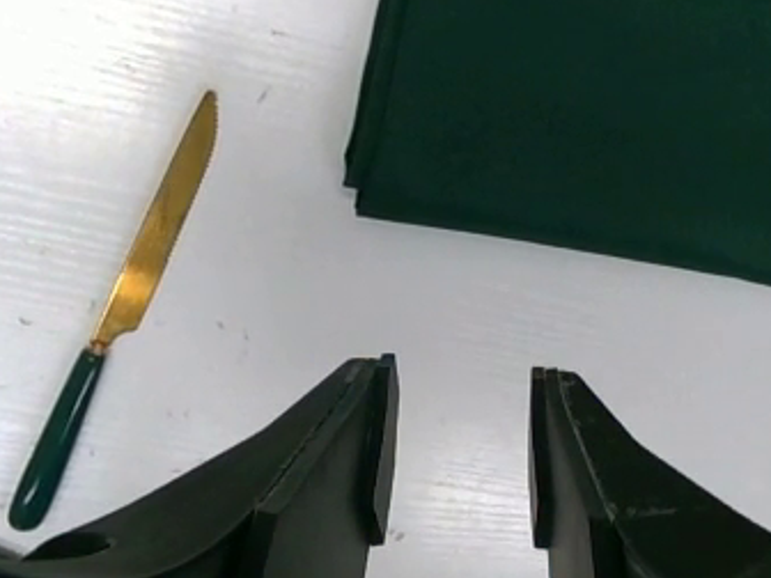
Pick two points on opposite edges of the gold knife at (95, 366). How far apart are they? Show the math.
True size ≈ 19.0 cm
Endpoints: (18, 529), (217, 113)
Size in pixels = √((217 - 18)² + (529 - 113)²) = 461 px
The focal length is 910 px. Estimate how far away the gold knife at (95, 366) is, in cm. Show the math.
Distance = focal length × true size / size in pixels = 910 × 19.0 / 461 = 37.5 cm
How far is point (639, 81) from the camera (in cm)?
40.6
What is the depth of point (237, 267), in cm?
38.1
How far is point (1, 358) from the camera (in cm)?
36.0
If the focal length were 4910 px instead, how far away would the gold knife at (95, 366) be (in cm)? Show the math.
Distance = focal length × true size / size in pixels = 4910 × 19.0 / 461 = 202.4 cm
